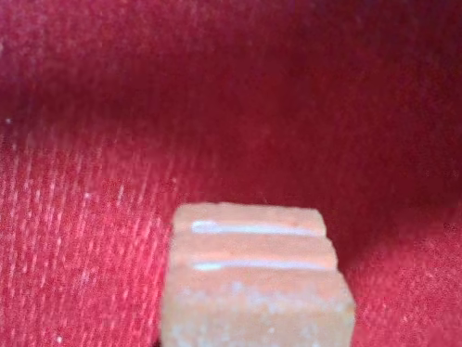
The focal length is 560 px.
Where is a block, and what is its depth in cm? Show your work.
Position in the image: (259, 305)
Edge pixels: (161, 324), (353, 324)
Apparent size = 353 - 161 = 192 px
Real size ≈ 2.7 cm
Distance from the camera = focal length × real size / apparent size = 560 × 2.7 / 192 = 7.9 cm
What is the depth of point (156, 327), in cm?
15.3
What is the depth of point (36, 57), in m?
0.12
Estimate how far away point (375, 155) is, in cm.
13.1
